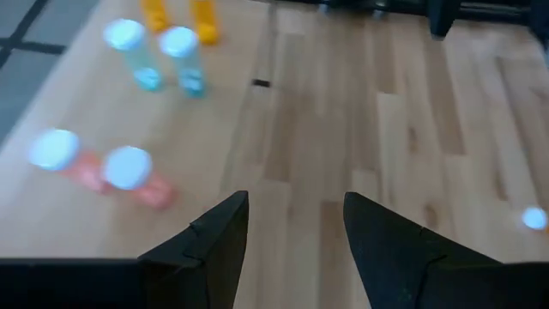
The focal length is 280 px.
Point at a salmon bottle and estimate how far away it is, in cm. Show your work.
Pixel: (129, 172)
Edges: (132, 191), (150, 159)
Span in the image = sqrt((150 - 132)**2 + (191 - 159)**2) = 37 px
Real span ~ 2.3 cm
Distance = focal length * real span / span in the image = 280 * 2.3 / 37 = 17.4 cm
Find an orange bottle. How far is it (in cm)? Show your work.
Pixel: (207, 39)
Edges: (195, 23), (216, 19)
Span in the image = sqrt((216 - 195)**2 + (23 - 19)**2) = 21 px
Real span ~ 2.2 cm
Distance = focal length * real span / span in the image = 280 * 2.2 / 21 = 29.3 cm
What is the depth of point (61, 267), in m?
0.03
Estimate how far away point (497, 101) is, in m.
0.46
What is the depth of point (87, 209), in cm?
22.0
